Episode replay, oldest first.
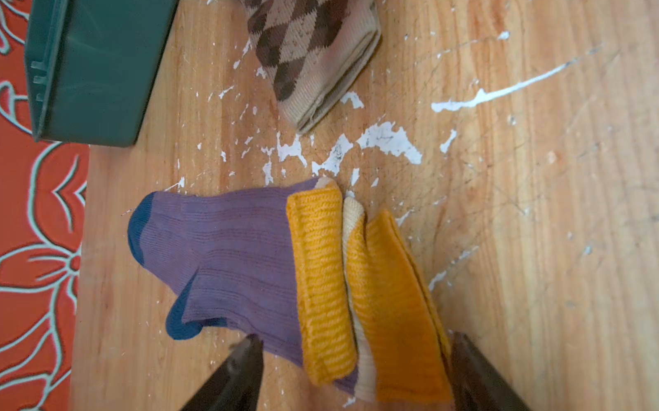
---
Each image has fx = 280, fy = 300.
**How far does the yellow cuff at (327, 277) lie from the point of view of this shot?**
0.127 meters.

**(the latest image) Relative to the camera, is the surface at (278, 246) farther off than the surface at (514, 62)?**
Yes.

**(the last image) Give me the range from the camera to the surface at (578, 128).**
0.089 meters.

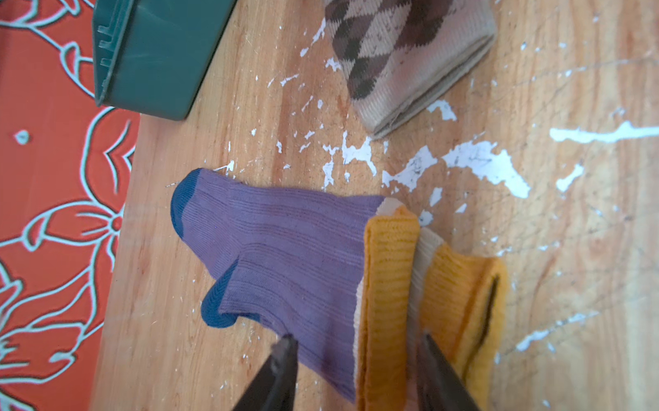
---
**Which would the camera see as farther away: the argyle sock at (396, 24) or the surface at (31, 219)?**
The surface at (31, 219).

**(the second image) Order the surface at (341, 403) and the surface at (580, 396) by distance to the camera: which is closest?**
The surface at (580, 396).

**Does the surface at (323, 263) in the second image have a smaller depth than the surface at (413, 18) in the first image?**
No.

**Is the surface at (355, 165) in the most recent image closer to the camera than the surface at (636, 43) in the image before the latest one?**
No.

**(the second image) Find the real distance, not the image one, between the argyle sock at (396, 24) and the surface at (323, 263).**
0.135 meters.

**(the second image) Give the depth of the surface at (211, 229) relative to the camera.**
0.268 meters.

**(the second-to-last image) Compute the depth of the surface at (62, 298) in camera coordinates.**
0.522 meters.

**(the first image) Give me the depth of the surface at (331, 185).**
0.148 meters.

